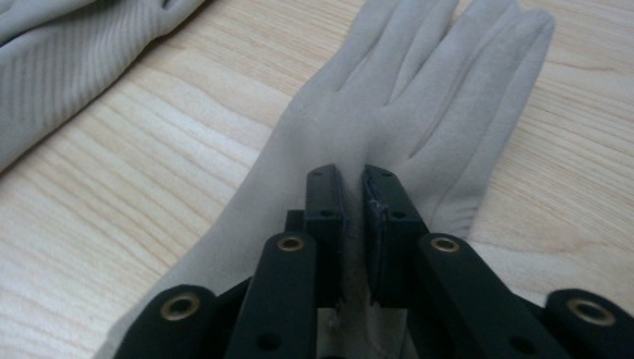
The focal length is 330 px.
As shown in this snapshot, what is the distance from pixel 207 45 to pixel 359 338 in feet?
0.469

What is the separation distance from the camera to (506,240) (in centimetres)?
11.4

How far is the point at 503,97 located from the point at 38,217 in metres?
0.164

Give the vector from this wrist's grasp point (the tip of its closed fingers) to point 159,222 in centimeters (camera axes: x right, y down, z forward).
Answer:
(-6.4, 0.9, 0.1)

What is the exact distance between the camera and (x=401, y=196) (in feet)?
0.262

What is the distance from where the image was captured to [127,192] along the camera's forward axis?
0.118 meters

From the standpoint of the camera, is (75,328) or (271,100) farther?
(271,100)

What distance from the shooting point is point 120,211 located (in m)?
0.115

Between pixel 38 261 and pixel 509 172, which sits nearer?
pixel 38 261

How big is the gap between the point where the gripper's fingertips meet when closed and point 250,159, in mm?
40

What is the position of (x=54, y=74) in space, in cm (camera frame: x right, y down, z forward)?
(-10.4, -4.2, 12.9)

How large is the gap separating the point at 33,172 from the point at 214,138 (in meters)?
0.067

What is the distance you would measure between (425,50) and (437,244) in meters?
0.088

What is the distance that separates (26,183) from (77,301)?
0.052 metres

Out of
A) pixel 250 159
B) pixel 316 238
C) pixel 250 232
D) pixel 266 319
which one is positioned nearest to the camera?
pixel 266 319

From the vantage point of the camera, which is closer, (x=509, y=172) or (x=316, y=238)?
(x=316, y=238)

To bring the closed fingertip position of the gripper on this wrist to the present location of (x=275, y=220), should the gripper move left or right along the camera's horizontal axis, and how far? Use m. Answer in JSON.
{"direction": "left", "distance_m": 0.021}

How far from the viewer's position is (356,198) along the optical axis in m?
0.096

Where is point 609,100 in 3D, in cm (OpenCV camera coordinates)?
(13.4, -3.6, 14.8)

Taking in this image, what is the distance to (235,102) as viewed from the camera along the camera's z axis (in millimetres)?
140

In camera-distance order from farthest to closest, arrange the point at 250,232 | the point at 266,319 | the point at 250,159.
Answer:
1. the point at 250,159
2. the point at 250,232
3. the point at 266,319

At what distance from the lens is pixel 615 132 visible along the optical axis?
0.139 m

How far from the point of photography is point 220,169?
4.89 inches

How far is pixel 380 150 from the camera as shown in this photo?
0.102m

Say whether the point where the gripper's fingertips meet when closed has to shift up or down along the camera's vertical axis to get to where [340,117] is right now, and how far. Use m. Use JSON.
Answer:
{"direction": "up", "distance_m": 0.027}

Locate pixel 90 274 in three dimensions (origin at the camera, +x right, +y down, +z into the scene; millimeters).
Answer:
(-73, 31, 104)

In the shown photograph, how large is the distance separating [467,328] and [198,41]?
161 mm
